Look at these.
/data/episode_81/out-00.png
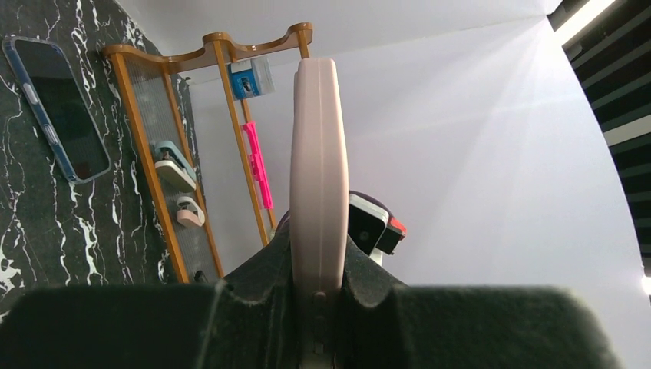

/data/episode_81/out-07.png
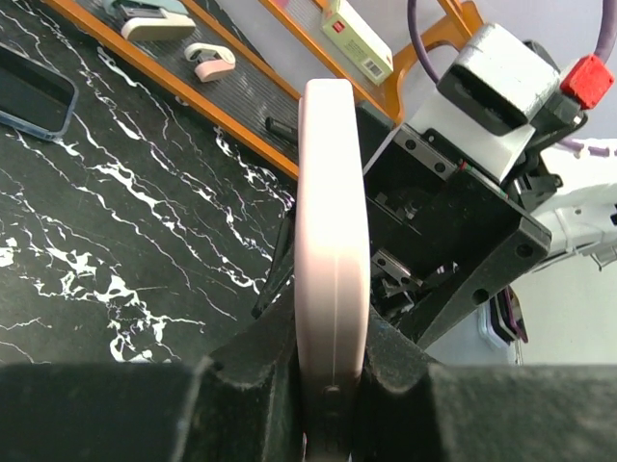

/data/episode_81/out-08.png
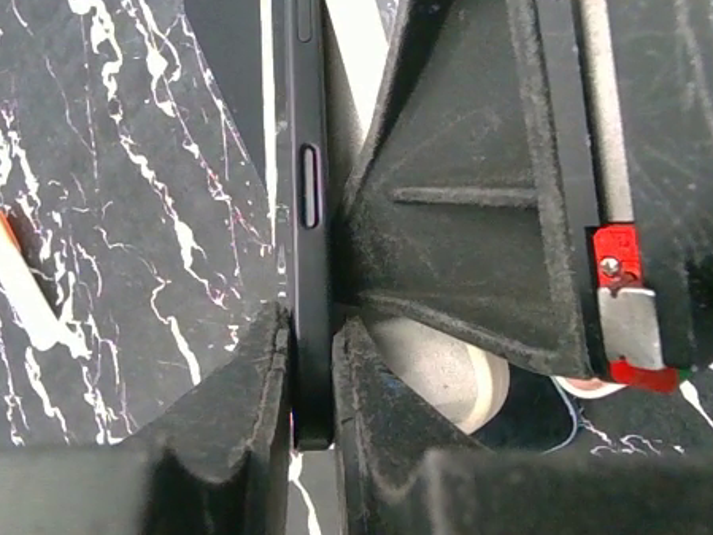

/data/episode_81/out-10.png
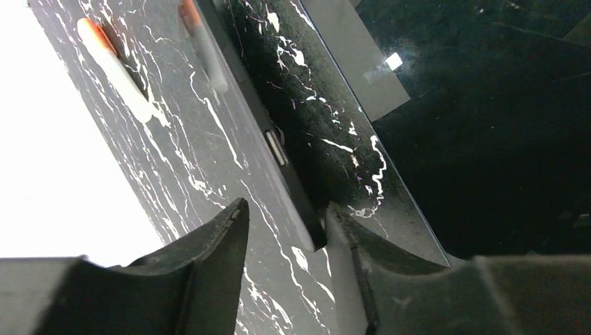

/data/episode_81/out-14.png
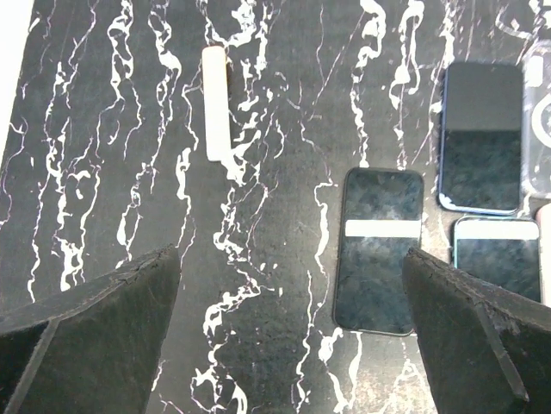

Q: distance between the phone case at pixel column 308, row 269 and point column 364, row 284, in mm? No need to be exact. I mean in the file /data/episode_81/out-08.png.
It comes to 14 millimeters.
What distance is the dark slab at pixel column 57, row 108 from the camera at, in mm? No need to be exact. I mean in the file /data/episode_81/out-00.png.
Approximately 346 millimeters.
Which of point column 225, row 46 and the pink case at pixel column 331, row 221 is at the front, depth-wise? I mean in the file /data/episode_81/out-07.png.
It looks like the pink case at pixel column 331, row 221 is nearer.
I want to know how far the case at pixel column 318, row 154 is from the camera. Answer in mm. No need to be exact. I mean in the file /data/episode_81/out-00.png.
Approximately 80 millimeters.
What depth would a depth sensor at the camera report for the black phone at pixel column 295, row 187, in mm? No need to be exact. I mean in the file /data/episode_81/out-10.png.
Somewhere near 139 millimeters.
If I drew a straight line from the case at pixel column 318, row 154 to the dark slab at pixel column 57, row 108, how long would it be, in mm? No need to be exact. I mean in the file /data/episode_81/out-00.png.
About 391 millimeters.
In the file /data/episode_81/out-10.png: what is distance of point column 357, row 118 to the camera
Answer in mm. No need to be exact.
It's 130 millimeters away.
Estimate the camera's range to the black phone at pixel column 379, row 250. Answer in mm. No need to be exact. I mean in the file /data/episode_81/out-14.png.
Depth: 329 millimeters.
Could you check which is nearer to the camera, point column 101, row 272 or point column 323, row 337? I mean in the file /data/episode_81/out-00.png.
Point column 323, row 337 is nearer the lens.
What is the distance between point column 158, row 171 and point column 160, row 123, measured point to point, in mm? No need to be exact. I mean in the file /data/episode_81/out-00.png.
I'd say 106 millimeters.
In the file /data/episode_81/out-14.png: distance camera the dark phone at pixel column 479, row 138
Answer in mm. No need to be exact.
I'd estimate 333 millimeters.
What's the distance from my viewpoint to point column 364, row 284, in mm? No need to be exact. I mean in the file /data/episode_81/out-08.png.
Looks like 140 millimeters.
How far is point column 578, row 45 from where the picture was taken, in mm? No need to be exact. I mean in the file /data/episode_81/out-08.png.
Around 76 millimeters.
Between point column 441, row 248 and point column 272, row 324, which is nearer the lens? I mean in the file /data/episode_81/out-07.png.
The closer one is point column 272, row 324.
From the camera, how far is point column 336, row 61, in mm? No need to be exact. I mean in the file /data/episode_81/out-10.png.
I'd say 124 millimeters.
